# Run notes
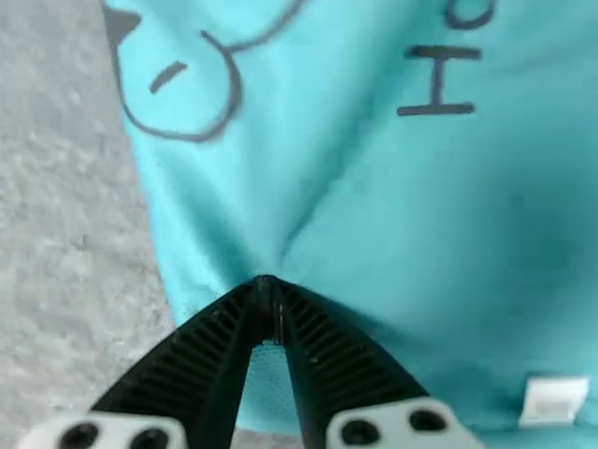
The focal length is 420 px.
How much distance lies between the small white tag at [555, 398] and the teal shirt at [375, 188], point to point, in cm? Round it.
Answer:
8 centimeters
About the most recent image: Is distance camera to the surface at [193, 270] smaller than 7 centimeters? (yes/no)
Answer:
no
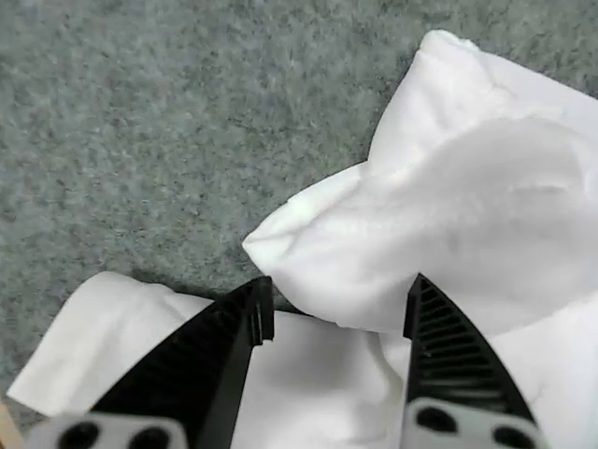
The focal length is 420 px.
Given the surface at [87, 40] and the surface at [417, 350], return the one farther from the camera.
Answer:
The surface at [87, 40] sits farther back.
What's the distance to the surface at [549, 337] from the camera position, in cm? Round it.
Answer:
The surface at [549, 337] sits about 14 centimeters away.
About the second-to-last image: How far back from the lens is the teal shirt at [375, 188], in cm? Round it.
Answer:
It's 12 centimeters away.
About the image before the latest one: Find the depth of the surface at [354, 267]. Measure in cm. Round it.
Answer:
About 12 centimeters from the camera.
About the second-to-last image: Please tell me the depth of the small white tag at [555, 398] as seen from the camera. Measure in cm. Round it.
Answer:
It's roughly 12 centimeters from the lens.
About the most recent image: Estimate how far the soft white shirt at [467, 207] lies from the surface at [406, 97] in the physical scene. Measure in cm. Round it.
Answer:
Roughly 4 centimeters.
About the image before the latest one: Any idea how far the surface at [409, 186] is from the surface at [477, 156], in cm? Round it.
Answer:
Estimated: 2 centimeters.
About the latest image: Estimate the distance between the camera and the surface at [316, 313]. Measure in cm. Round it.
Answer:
Around 14 centimeters.
